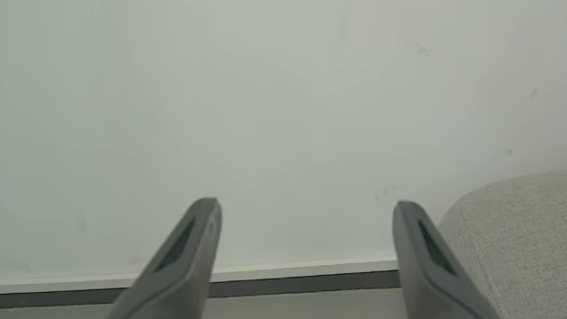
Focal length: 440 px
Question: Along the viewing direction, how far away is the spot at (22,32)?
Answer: 27.4 in

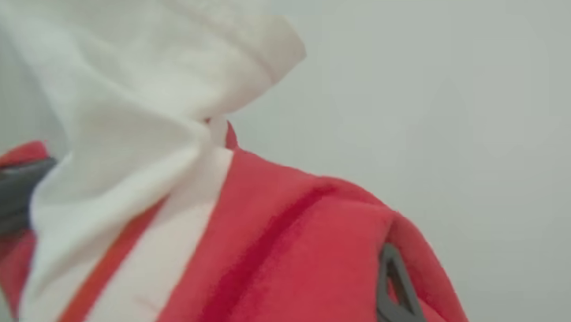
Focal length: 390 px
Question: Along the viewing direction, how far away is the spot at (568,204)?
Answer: 19.4 in

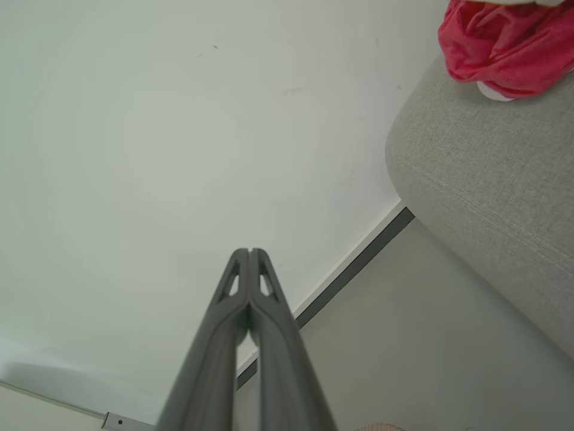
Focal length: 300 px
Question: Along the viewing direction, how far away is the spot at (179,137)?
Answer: 23.7 in

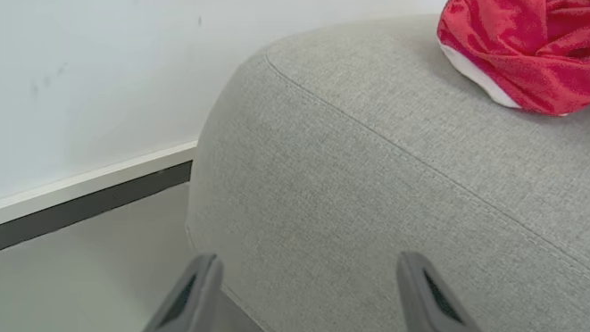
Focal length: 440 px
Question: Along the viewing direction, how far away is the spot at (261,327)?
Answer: 15.6 in

